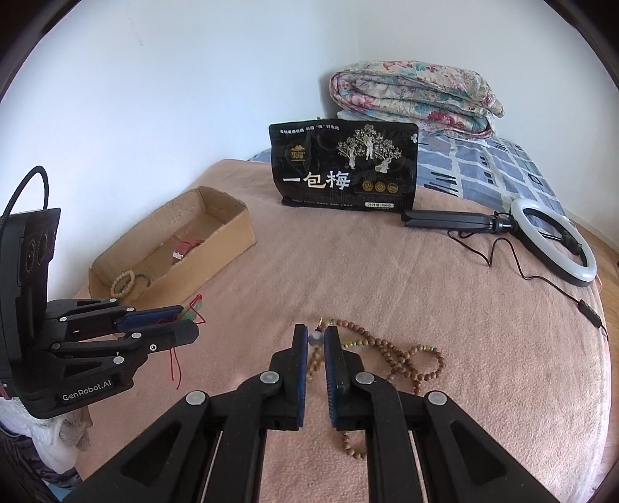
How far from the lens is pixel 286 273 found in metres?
0.306

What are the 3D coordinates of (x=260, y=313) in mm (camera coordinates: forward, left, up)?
(267, 59, -51)

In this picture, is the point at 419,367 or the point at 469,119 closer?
the point at 419,367

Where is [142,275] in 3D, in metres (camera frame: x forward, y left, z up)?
(0.322, 0.280, -0.010)

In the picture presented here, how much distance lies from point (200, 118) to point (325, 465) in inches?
28.52

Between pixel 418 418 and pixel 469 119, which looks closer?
pixel 418 418

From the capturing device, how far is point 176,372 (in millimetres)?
218

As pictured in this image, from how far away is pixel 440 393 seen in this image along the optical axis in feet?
0.216

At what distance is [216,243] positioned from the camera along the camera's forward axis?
289mm

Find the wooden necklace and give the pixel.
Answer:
(391,352)

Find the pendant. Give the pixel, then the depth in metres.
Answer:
(190,315), 0.161 metres

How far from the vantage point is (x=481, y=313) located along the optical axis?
9.04 inches

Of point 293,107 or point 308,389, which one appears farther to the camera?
point 293,107

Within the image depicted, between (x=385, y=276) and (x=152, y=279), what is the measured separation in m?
0.344

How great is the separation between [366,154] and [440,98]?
0.734 meters

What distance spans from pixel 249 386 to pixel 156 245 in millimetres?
403

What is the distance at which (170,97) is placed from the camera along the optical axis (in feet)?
1.265

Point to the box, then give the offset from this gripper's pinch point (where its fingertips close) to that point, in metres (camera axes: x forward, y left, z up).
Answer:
[217,248], offset (0.167, 0.126, 0.064)

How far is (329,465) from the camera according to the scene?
15.0cm

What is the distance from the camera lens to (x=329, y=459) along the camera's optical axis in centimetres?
15.3
